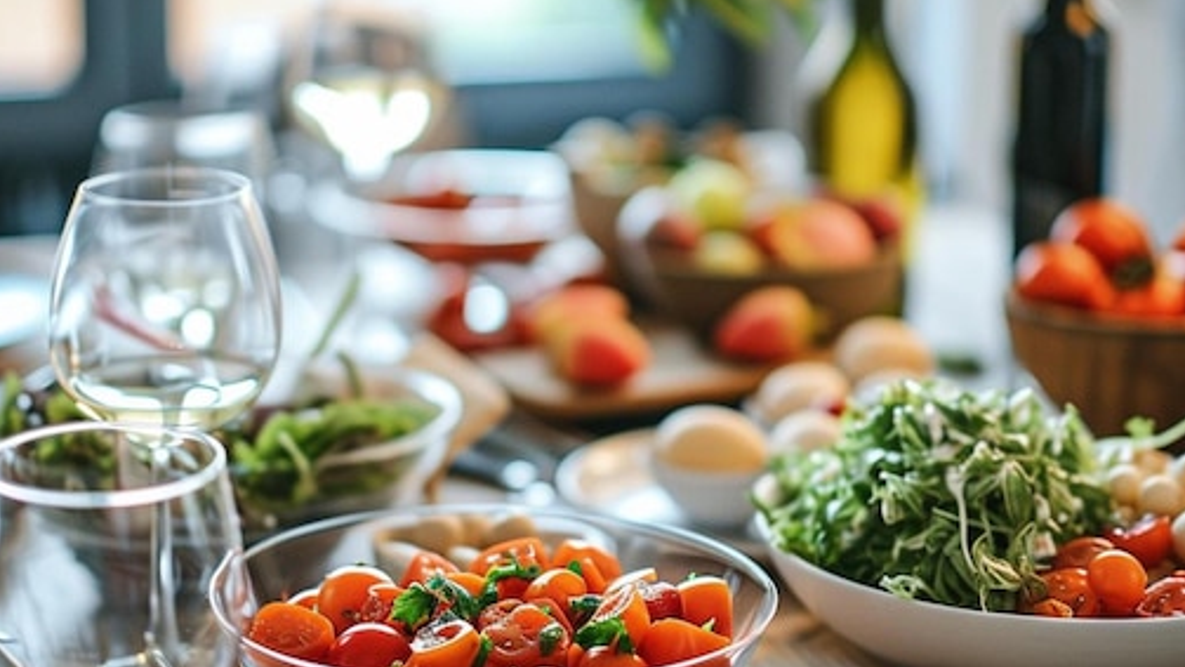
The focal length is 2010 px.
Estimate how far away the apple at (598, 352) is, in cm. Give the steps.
Edges: (547, 352), (649, 352)
Real size ~ 10.0 cm
Size in the image = 649 - 547 = 102 px
Distance from the camera = focal length * real size / size in the image = 2010 * 10.0 / 102 = 197.1 cm
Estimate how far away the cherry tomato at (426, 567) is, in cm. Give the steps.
Edges: (400, 584), (457, 567)
Real size ~ 3.4 cm
Size in the image = sqrt((457 - 400)**2 + (584 - 567)**2) = 59 px
Distance from the camera = focal length * real size / size in the image = 2010 * 3.4 / 59 = 115.8 cm
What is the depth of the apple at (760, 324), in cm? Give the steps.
Edges: (716, 327), (819, 327)
Real size ~ 10.5 cm
Size in the image = 819 - 716 = 103 px
Distance from the camera = focal length * real size / size in the image = 2010 * 10.5 / 103 = 204.9 cm
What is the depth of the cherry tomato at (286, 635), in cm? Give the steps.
Edges: (254, 615), (334, 645)
Real size ~ 4.6 cm
Size in the image = sqrt((334 - 254)**2 + (645 - 615)**2) = 85 px
Distance from the camera = focal length * real size / size in the image = 2010 * 4.6 / 85 = 108.8 cm
